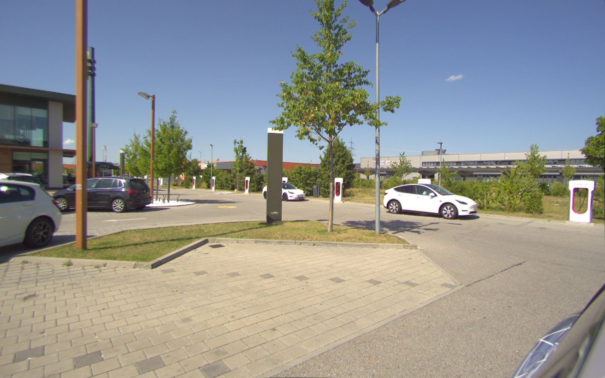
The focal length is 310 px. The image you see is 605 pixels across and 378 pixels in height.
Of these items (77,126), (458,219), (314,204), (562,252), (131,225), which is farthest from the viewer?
(314,204)

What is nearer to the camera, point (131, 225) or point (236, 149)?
point (131, 225)

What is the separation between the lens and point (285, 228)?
31.0 ft

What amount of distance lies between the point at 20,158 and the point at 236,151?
2081 cm

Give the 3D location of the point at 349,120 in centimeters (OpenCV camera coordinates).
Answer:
(133, -162, 809)

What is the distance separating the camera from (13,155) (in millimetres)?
30050

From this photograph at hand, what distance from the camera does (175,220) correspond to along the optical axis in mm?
11452

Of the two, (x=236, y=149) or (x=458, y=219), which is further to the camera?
(x=236, y=149)

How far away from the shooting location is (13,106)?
29.9 meters

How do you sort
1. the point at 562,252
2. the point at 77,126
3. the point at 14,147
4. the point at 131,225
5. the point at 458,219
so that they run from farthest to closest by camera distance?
the point at 14,147 > the point at 458,219 > the point at 131,225 > the point at 562,252 > the point at 77,126

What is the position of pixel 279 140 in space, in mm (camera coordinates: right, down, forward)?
(-639, -1408, 10266)

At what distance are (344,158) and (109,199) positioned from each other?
850 inches

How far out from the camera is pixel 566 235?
10.0 m

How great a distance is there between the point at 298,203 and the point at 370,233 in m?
13.3

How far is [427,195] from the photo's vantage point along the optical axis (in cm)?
1560

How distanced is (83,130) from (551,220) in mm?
17495

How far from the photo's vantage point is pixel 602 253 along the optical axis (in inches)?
281

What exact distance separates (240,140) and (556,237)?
105 ft

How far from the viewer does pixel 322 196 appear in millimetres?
29187

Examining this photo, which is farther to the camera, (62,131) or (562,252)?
(62,131)

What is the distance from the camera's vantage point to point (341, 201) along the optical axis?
23619 millimetres

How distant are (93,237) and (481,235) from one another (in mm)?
10578

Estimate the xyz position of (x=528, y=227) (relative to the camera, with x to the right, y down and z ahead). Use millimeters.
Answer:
(8826, 1545, 11989)
